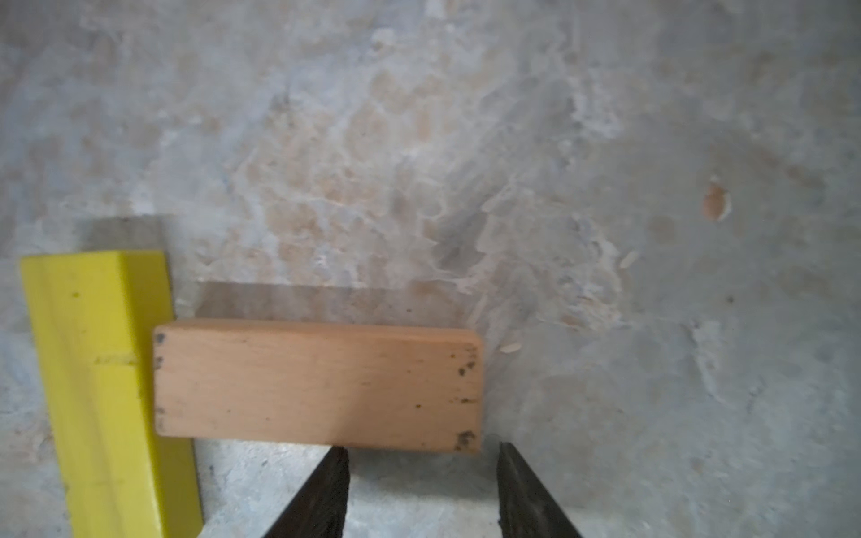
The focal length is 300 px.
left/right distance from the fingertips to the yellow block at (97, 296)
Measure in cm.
Left by 8.9 cm.
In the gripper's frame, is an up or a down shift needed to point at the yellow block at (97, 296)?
Up.
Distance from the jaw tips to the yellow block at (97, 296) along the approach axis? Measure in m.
0.010 m.
